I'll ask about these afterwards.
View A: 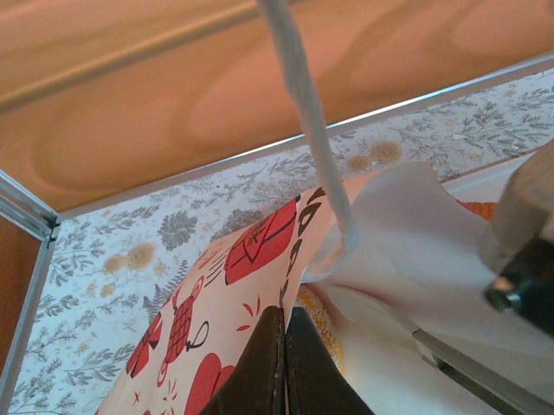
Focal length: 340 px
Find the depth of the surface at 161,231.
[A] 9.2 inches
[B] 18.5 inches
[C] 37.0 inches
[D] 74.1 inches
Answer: B
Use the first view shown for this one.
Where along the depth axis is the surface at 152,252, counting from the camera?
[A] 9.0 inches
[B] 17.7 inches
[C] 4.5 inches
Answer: B
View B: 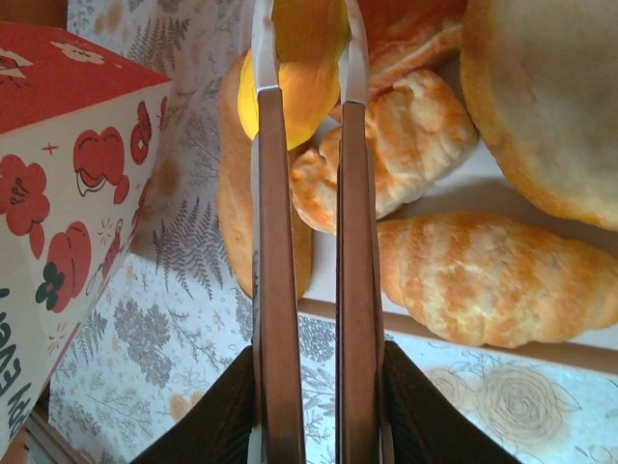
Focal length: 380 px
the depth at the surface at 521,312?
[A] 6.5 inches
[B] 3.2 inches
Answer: A
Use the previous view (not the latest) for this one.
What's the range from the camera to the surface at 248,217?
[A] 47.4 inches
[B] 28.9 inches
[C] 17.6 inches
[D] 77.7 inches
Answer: C
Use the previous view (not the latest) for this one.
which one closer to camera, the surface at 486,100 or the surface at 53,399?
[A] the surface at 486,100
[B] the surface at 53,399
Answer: B
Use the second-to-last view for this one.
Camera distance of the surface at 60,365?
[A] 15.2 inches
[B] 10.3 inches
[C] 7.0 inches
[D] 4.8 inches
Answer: A
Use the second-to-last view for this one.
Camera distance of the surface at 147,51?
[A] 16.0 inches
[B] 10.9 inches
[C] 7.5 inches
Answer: A
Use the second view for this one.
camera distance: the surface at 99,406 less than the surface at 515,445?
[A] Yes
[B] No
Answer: B
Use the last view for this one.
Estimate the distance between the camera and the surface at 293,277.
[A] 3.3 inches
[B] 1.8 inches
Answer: A
